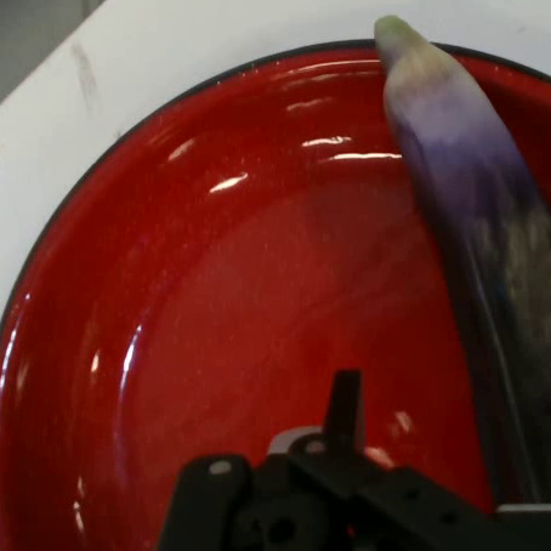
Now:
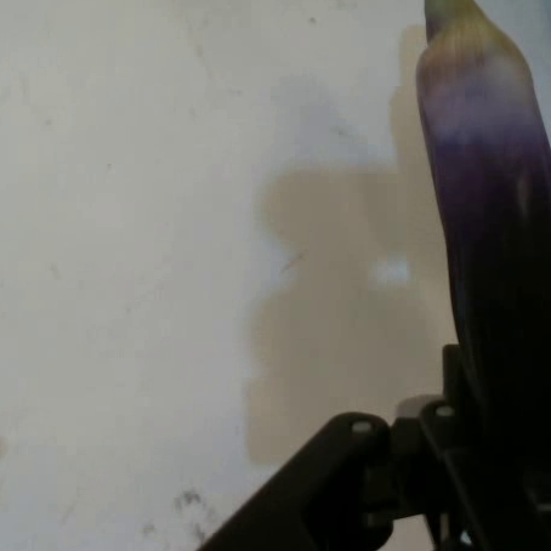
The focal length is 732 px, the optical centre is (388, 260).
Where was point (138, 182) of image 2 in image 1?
out of view
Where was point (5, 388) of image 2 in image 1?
out of view
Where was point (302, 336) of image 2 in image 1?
out of view
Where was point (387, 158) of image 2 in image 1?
out of view
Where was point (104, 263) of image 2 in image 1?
out of view
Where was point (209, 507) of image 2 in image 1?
out of view
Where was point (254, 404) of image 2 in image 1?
out of view
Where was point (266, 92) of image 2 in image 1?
out of view
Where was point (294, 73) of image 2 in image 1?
out of view
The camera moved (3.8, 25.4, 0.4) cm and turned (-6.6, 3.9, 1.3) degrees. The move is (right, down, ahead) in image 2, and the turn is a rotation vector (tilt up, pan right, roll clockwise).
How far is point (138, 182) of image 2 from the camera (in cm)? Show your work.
Match in image 1: out of view, so can't triangulate
Depth by eye ≈ 24.9 cm
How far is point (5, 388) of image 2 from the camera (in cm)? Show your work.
Match in image 1: out of view, so can't triangulate
Depth by eye ≈ 25.1 cm
